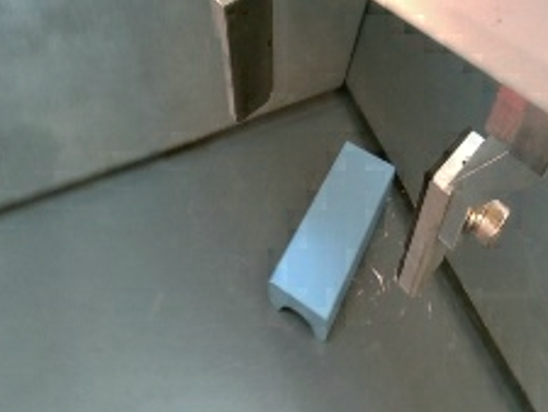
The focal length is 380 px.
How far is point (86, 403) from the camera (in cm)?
21.0
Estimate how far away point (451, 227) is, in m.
0.106
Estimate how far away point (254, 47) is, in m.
0.133
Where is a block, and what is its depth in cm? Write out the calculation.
Location: (317, 269)
Endpoints: (302, 224), (361, 254)
Size in the image = √((361 − 302)² + (254 − 224)²) = 66 px
True size ≈ 3.8 cm
Distance = focal length × true size / size in the image = 380 × 3.8 / 66 = 21.9 cm
